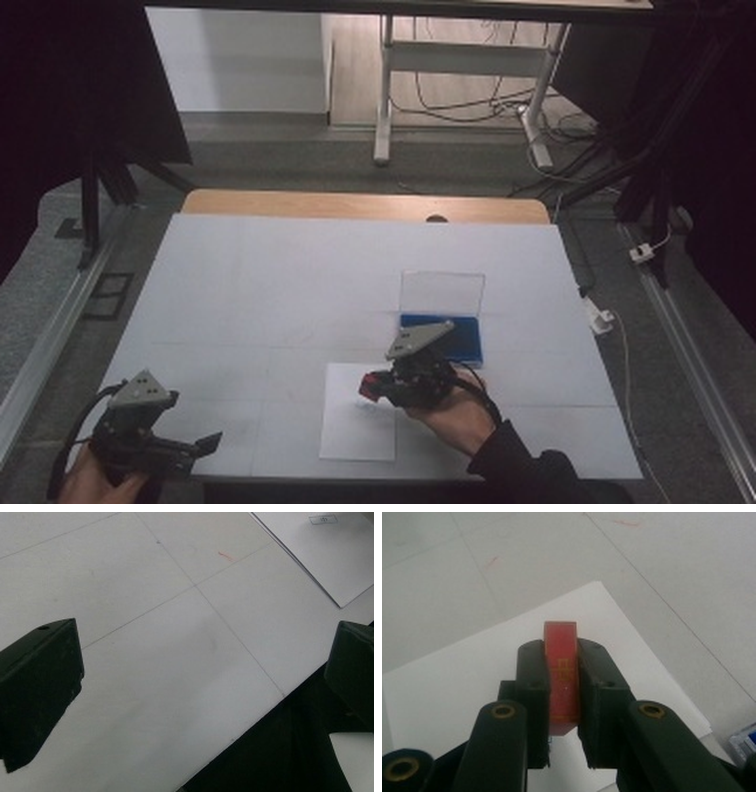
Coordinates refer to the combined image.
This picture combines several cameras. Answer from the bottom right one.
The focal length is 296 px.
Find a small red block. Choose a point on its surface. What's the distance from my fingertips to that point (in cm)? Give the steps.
Where the fingertips would meet: pixel (555, 670), depth ≈ 11.2 cm
Small red block: pixel (560, 663), depth ≈ 9.7 cm
Ahead = object depth - fingertip depth = 9.7 - 11.2 = -1.5 cm
Right of the fingertips ≈ 0.1 cm
Down from the fingertips ≈ -0.3 cm
Straight-line distance = sqrt(ahead^2 + right^2 + down^2) = sqrt((-1.5)^2 + 0.1^2 + (-0.3)^2) = 1.5 cm
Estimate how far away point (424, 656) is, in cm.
18.3
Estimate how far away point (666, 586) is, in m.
0.184
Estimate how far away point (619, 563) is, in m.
0.197
